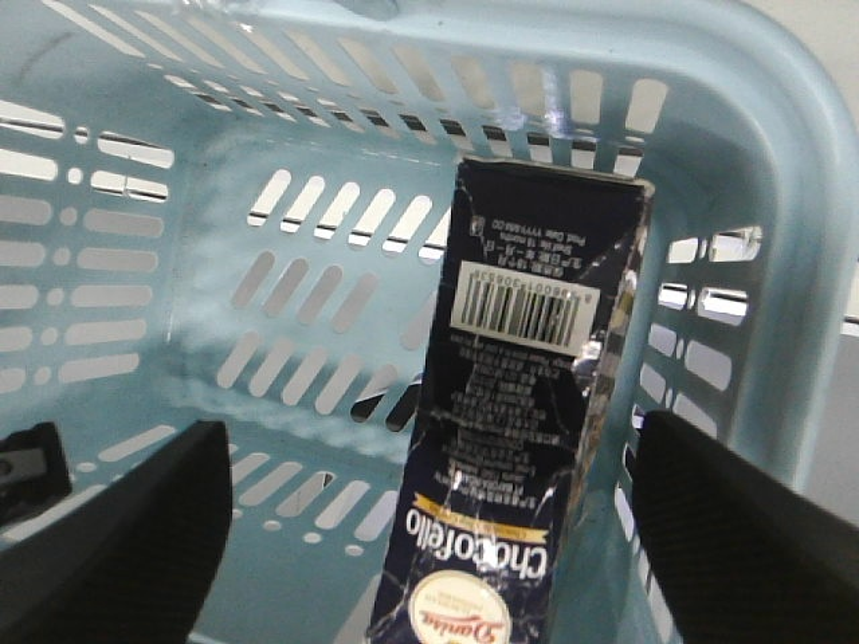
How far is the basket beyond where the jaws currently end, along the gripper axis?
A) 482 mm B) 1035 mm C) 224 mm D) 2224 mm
C)
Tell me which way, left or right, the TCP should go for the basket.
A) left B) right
A)
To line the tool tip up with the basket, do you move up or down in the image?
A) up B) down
A)
